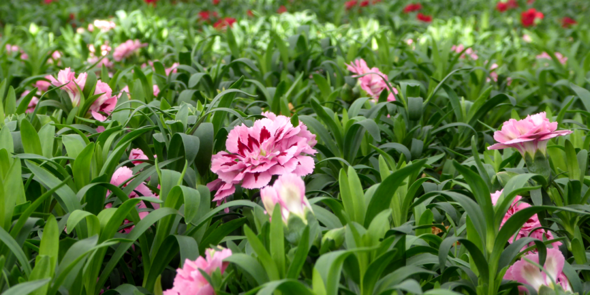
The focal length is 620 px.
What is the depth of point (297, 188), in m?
0.26
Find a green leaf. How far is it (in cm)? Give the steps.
Position in the image: (389, 190)
Edges: (364, 223), (424, 158)
Span in pixels = √((424 - 364)² + (223 - 158)²) = 88 px
Real span ≈ 4.0 cm
Distance from the camera = focal length × real span / span in pixels = 620 × 4.0 / 88 = 28.2 cm
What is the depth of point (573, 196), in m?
0.33
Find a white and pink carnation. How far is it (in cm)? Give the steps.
Position in the image: (263, 154)
Edges: (207, 184), (312, 133)
Span in pixels = √((312 - 207)² + (184 - 133)²) = 117 px
Real span ≈ 6.2 cm
Distance from the camera = focal length × real span / span in pixels = 620 × 6.2 / 117 = 32.9 cm
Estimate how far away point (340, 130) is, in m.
0.40
